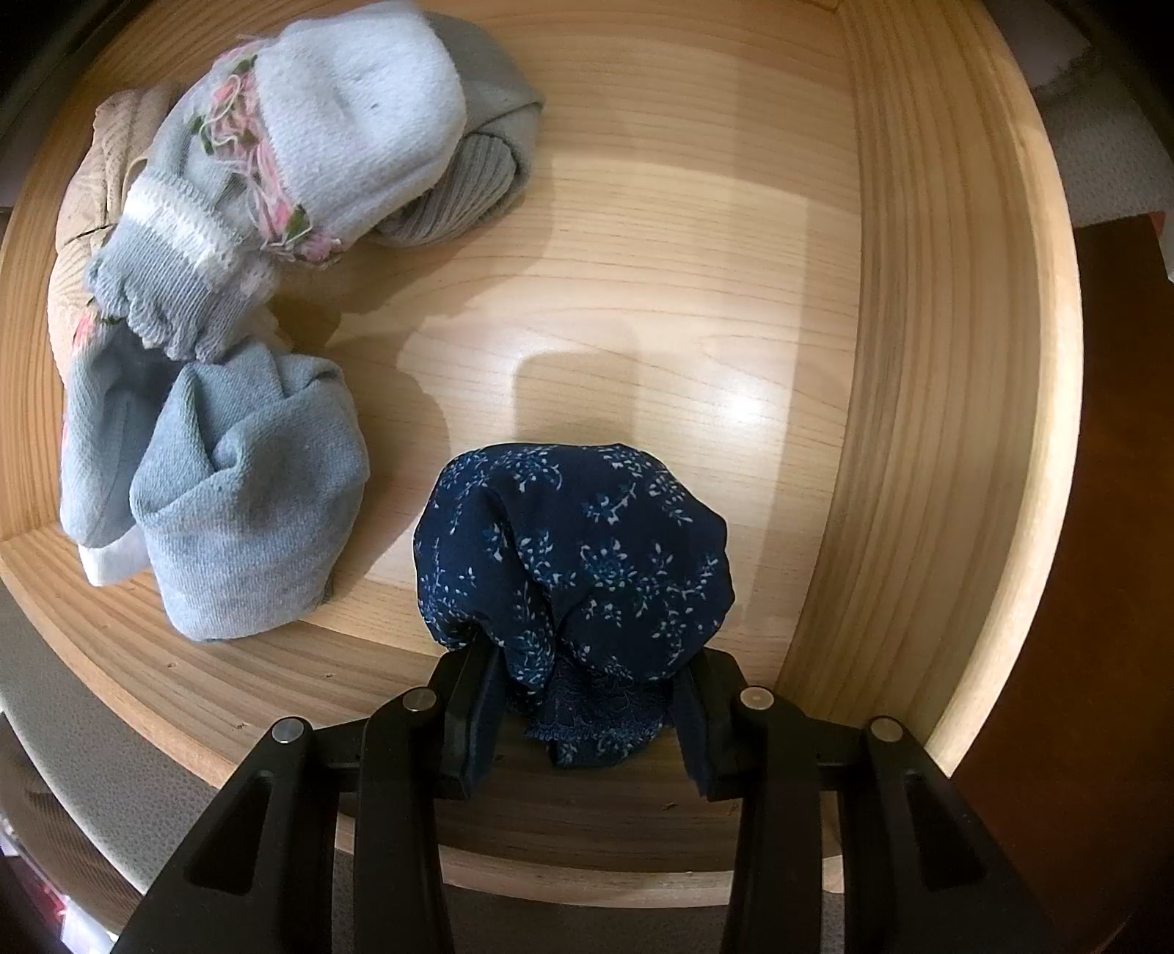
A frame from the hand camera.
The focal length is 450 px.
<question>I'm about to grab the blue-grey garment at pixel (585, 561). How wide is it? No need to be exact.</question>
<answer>Maybe 7 cm.</answer>
